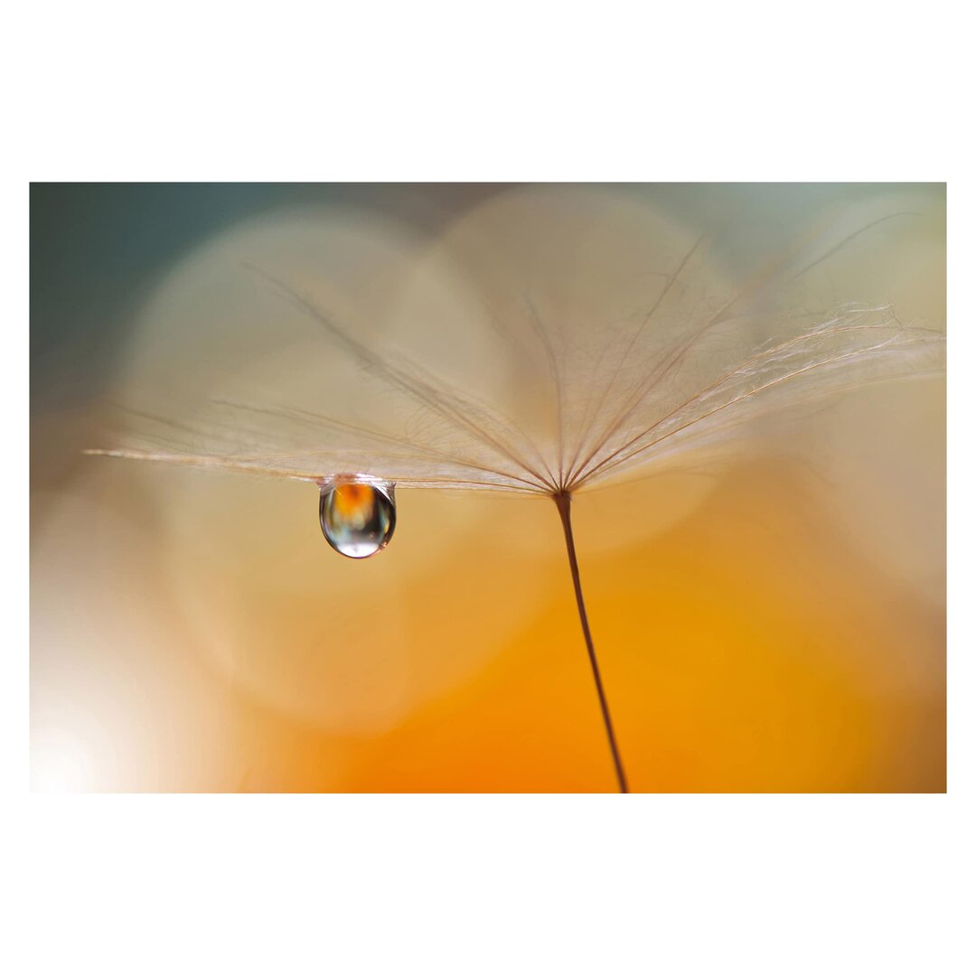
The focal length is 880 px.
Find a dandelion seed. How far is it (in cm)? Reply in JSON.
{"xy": [552, 372], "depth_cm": 1.4}
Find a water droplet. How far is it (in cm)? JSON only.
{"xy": [357, 514], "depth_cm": 1.3}
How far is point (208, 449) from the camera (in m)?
0.01
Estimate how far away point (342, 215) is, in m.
0.01
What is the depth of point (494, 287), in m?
0.01
